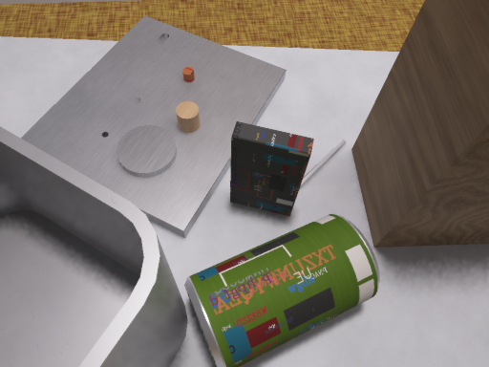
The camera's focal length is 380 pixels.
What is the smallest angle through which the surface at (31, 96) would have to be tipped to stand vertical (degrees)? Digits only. 90
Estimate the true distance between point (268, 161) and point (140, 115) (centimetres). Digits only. 16
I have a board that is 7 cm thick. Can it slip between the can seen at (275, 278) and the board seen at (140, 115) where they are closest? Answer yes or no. No.
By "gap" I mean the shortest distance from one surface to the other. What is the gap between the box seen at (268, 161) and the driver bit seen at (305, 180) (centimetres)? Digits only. 1
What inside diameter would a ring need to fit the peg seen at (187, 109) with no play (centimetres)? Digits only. 2
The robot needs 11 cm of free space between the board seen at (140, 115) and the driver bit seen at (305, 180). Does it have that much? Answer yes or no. No.
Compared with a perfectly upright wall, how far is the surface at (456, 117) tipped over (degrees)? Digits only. 0
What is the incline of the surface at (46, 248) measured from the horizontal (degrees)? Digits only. 0
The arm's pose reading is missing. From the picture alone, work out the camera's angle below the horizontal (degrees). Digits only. 60
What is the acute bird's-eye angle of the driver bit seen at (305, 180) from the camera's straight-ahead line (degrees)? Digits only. 39
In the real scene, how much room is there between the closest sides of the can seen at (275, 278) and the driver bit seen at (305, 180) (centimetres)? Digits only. 5
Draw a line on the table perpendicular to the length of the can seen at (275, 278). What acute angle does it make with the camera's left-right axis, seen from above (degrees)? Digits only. 60
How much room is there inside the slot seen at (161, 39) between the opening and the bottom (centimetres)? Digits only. 1
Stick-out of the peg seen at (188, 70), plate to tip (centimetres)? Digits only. 1
